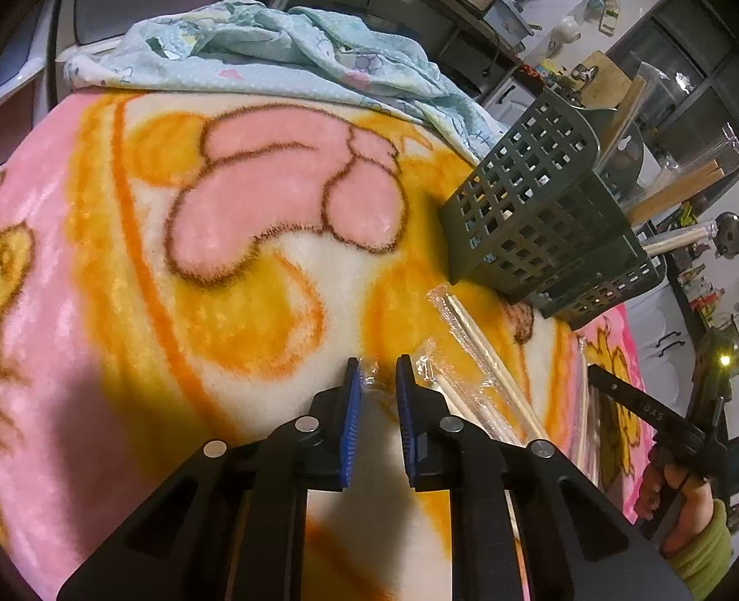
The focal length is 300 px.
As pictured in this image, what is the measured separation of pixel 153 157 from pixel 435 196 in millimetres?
193

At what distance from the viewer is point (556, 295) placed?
0.201 m

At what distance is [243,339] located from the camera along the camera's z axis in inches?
4.07

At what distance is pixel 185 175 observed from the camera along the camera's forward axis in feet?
0.392

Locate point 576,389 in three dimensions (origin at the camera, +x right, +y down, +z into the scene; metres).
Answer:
(0.177, 0.076, 0.201)

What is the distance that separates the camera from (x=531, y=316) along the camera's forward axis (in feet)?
0.677

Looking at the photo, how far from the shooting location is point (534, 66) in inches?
44.94

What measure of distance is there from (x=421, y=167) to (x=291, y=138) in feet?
0.357

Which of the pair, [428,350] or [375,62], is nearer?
[428,350]

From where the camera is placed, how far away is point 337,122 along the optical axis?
20.2 centimetres

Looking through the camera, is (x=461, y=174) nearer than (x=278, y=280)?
No

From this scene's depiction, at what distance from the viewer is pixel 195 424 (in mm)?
81

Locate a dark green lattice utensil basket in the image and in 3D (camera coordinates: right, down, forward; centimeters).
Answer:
(529, 204), at (8.1, -4.9, 13.1)

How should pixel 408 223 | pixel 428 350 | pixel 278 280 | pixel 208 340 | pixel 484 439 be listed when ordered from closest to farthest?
pixel 484 439, pixel 208 340, pixel 278 280, pixel 428 350, pixel 408 223

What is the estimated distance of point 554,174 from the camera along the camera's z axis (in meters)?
0.116

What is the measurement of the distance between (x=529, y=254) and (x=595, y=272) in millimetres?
71

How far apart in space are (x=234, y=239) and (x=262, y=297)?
3.1 cm

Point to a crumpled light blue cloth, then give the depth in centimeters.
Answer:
[288, 49], 19.6 centimeters

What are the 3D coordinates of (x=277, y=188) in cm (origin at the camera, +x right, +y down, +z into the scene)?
(-4.8, -5.8, 14.3)
